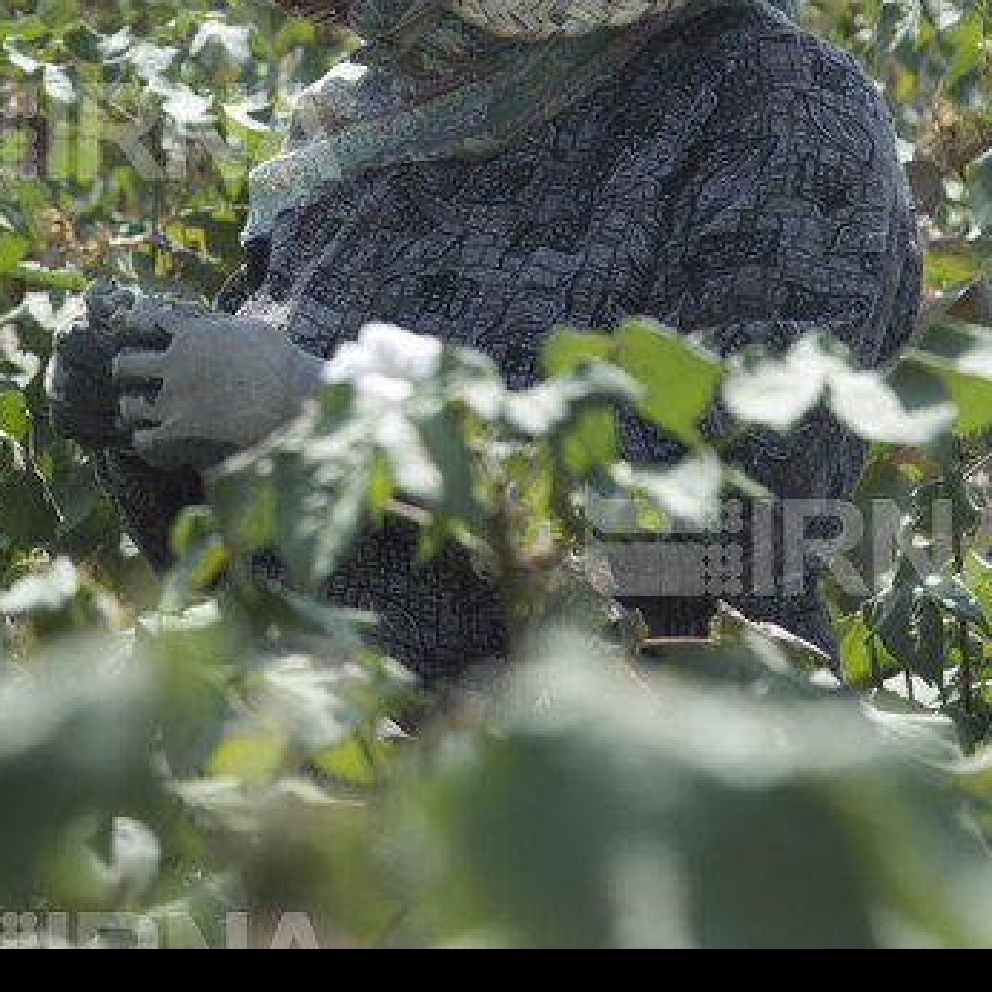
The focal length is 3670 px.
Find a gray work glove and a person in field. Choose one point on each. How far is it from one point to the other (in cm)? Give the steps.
Gray work glove: at (204, 382), depth ~ 211.9 cm
Person in field: at (494, 84), depth ~ 235.3 cm
Gap in the image plane ~ 24.7 cm
Depth gap = 235.3 - 211.9 = 23.4 cm
Straight-line distance = sqrt(gap in the image plane**2 + depth gap**2) = sqrt(24.7**2 + 23.4**2) = 34.0 cm
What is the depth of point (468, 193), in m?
2.373
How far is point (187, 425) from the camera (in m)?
2.118
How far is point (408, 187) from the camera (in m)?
2.401
